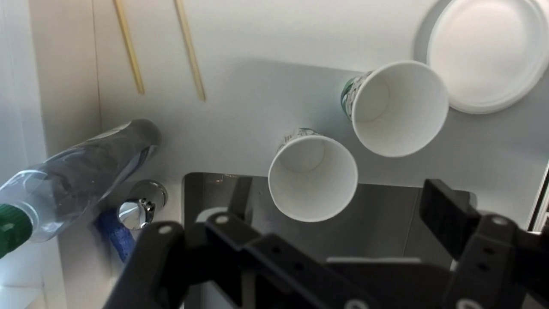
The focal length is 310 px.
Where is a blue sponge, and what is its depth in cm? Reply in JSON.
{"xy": [109, 225], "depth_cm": 37.7}
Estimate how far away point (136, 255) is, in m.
0.094
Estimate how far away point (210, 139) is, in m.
0.405
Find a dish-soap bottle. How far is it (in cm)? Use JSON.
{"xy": [54, 190], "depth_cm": 22.2}
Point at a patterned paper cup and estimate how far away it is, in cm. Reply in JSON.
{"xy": [313, 172], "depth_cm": 40.6}
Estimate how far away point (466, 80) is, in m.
0.391
